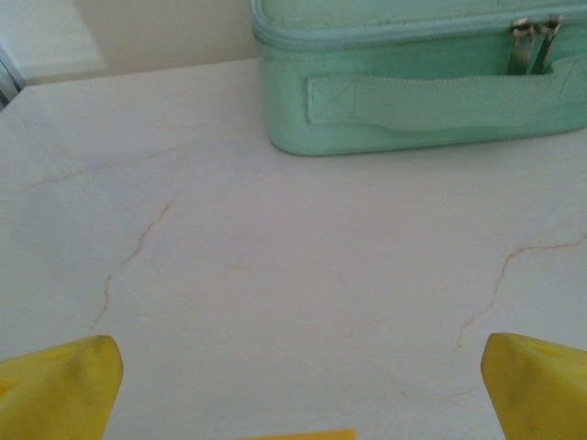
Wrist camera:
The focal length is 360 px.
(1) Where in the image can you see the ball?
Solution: I don't see the ball anywhere in the frame.
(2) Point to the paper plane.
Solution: I can't tell, because I don't see any paper plane.
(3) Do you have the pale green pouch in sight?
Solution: Yes.
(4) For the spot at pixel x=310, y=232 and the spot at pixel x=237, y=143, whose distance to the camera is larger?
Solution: The spot at pixel x=237, y=143.
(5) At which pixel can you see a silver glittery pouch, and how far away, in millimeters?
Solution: I don't see the silver glittery pouch anywhere in the frame.
